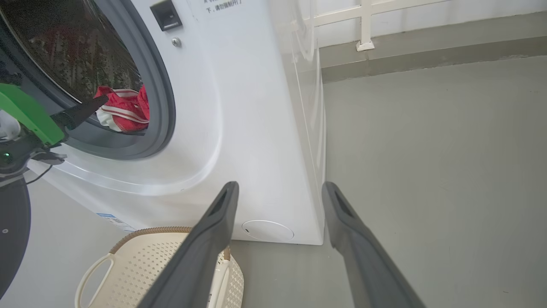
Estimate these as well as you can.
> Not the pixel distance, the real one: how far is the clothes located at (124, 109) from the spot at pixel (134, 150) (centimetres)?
8.1
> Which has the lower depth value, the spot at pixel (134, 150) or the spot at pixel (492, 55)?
spot at pixel (134, 150)
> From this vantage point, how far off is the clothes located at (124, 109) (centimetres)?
34.5
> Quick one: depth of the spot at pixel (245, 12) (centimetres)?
14.4
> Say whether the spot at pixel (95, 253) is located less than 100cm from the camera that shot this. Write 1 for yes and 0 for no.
1
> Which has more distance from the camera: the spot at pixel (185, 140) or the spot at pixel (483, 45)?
spot at pixel (483, 45)
